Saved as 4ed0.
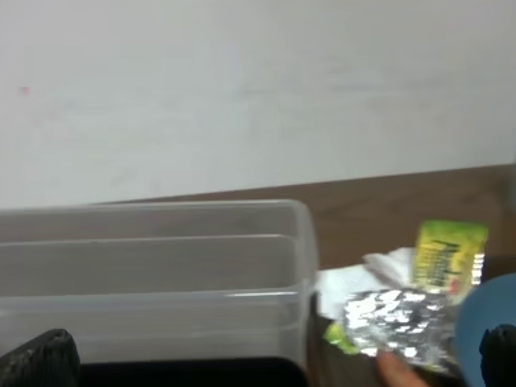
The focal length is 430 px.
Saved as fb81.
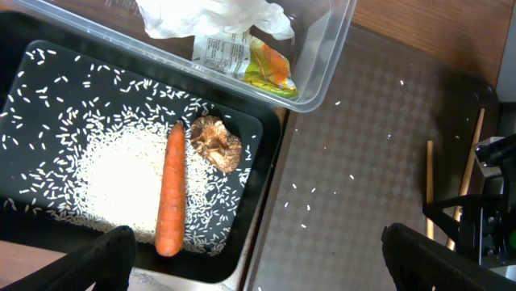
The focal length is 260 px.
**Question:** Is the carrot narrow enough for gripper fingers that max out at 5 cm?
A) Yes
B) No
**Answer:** A)

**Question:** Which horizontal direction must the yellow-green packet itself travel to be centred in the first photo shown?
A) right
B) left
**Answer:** B)

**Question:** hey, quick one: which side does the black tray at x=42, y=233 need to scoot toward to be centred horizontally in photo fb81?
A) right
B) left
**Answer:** A)

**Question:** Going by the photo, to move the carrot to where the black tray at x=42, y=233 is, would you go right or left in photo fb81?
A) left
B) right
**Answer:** A)

